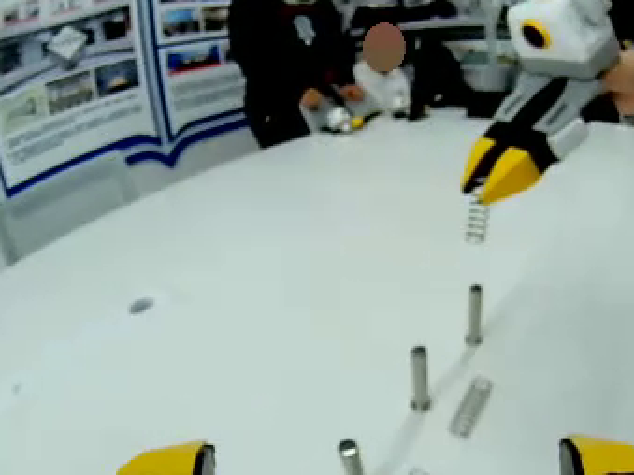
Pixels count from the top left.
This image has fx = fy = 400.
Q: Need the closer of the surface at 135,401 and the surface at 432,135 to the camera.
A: surface at 135,401
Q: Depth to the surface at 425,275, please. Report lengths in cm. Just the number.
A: 45
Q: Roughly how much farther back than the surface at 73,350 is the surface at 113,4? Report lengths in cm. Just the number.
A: 128
